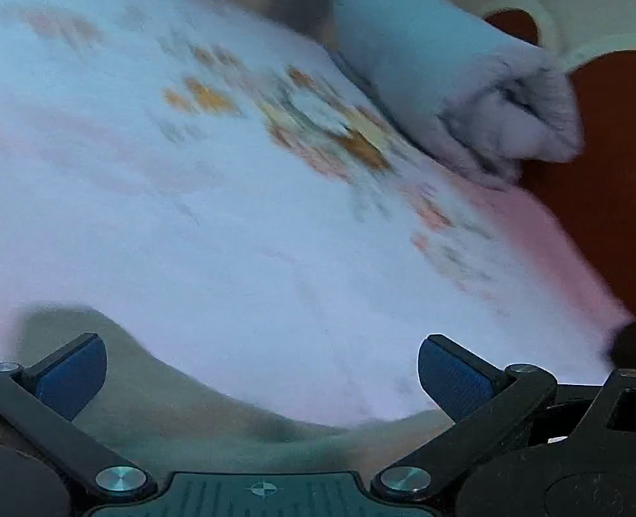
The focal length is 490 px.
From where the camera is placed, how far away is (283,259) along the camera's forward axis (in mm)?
402

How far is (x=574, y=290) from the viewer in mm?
943

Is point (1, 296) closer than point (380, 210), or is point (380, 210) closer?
point (1, 296)

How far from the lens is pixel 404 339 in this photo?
421mm

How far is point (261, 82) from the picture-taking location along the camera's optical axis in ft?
2.337

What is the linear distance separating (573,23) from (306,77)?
90.0cm

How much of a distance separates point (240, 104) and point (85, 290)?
1.304 feet

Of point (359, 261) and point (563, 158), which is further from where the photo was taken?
point (563, 158)

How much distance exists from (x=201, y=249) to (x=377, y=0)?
970mm

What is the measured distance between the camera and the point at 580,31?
1150 mm

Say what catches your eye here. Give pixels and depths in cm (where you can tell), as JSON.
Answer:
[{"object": "rolled grey blanket", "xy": [445, 78], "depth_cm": 84.8}, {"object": "beige pants", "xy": [199, 422]}]

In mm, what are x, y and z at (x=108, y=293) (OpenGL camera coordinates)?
(-122, -22, -266)

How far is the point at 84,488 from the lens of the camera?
2.38 inches

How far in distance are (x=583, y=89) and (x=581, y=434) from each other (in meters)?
1.318

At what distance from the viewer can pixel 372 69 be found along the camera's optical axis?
1050mm

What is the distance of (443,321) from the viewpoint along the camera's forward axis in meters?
0.488

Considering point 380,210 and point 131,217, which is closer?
point 131,217

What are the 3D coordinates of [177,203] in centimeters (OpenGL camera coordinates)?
(-11.0, 4.3, -37.0)
